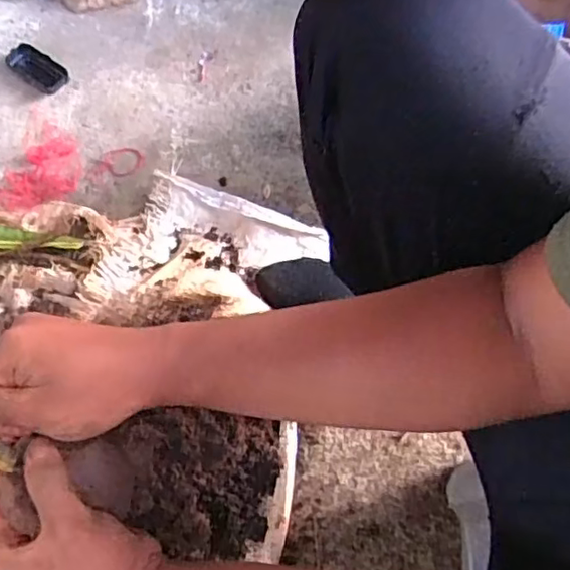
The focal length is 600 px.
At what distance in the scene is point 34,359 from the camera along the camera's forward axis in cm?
34.2

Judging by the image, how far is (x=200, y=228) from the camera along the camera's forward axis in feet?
2.690

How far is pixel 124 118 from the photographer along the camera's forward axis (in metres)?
0.887

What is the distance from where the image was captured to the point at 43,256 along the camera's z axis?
0.775 meters

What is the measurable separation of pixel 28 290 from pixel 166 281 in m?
0.183

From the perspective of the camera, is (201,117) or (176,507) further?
(201,117)

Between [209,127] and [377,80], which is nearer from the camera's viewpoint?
[377,80]

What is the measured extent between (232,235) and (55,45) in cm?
44.8

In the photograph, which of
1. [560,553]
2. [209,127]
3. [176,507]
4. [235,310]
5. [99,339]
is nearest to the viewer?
[99,339]

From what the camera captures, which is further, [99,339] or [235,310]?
[235,310]

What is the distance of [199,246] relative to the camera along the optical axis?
801 mm

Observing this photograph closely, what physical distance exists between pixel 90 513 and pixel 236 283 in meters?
0.462

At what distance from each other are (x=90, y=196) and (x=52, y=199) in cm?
5.4

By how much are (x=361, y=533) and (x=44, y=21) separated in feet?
2.923

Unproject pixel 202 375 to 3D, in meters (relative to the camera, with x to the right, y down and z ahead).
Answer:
(-0.054, 0.056, 0.379)

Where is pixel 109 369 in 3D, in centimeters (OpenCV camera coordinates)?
(-10.8, 5.1, 35.8)

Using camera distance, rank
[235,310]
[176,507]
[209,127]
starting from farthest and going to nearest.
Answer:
[209,127] → [235,310] → [176,507]

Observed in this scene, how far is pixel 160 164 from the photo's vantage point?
862 mm

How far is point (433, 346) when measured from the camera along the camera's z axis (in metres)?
0.389

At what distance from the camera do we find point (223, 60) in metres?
0.944

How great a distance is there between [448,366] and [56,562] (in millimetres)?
260

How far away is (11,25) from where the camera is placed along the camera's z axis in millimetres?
939

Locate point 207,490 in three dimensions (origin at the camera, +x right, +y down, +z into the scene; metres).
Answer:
(-0.090, 0.228, 0.679)
